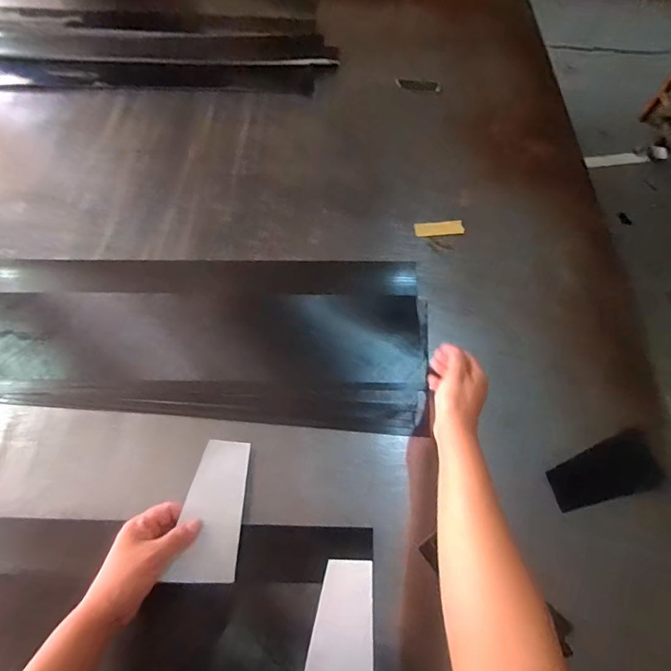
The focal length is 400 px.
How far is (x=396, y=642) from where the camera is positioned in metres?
0.44

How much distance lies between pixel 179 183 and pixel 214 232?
13.8 cm

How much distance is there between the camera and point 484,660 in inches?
11.36

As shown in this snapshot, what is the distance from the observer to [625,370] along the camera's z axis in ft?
1.85

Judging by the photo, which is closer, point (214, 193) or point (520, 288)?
point (520, 288)

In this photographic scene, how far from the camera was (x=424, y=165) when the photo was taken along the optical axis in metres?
0.77

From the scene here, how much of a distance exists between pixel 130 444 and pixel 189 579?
0.19m

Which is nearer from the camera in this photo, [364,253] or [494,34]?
[364,253]

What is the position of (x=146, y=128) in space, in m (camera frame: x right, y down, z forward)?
(-0.370, -0.405, 0.790)

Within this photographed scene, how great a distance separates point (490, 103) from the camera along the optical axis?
2.666 ft

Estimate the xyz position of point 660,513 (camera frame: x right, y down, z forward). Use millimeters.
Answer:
(385, 210, 478)

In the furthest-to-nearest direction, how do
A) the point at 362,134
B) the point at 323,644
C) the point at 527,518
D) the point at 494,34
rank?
the point at 494,34, the point at 362,134, the point at 527,518, the point at 323,644

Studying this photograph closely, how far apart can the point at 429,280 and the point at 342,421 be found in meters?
0.27

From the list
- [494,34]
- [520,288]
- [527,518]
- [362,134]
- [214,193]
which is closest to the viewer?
[527,518]

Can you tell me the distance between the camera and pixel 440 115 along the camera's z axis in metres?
0.82

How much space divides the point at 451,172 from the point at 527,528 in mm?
597

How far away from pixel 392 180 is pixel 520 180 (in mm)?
224

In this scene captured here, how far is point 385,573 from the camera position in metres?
0.48

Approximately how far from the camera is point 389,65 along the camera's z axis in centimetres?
86.4

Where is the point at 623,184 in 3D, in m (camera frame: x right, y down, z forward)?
(1.263, -0.660, 1.770)

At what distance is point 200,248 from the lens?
66.3 centimetres

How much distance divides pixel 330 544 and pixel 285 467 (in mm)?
114

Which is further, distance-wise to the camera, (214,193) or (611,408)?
(214,193)
